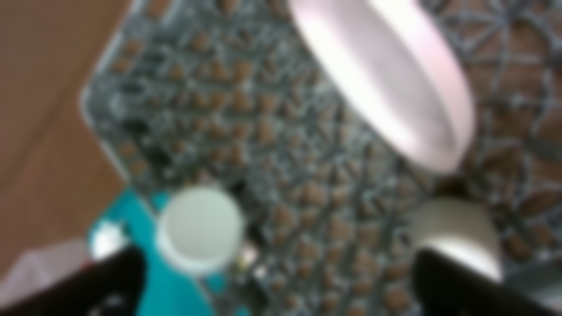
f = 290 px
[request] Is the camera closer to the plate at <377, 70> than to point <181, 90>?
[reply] yep
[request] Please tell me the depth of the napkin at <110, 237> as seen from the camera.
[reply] 51.5cm
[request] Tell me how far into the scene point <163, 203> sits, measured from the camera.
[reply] 39.4cm
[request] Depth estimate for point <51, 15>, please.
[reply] 41.9cm
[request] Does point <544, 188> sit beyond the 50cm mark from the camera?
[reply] nope
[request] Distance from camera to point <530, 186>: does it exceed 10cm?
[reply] yep
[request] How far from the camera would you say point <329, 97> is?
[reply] 33.4cm
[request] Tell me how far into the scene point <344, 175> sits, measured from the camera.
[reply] 35.1cm
